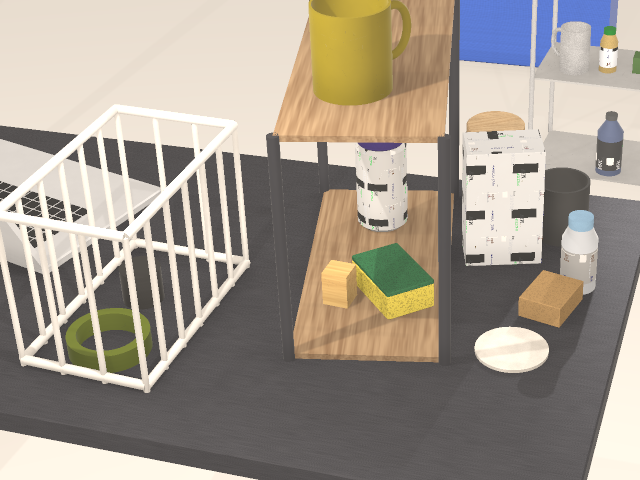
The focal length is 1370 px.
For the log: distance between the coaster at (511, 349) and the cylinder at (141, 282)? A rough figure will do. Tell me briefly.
Close to 0.5 meters.

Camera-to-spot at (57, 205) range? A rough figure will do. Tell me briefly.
Estimated at 1.9 meters.

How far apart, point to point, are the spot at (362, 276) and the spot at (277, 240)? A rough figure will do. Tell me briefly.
The distance is about 0.2 meters.

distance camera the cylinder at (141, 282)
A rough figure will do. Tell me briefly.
Around 1.7 meters.

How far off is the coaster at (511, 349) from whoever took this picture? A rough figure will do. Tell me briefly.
Its depth is about 1.6 meters.

